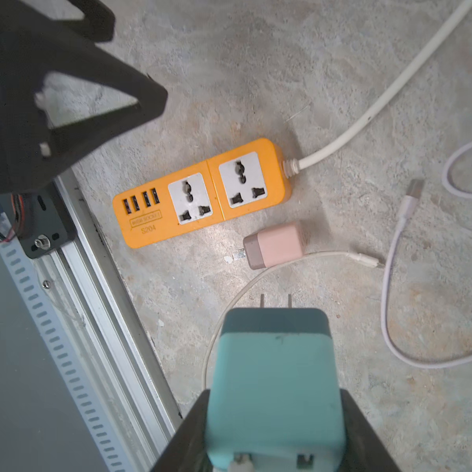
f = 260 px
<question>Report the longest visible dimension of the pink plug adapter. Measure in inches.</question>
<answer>1.9in</answer>
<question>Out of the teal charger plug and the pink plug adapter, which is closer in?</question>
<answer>The teal charger plug</answer>
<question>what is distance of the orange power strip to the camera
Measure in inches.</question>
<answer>8.7in</answer>
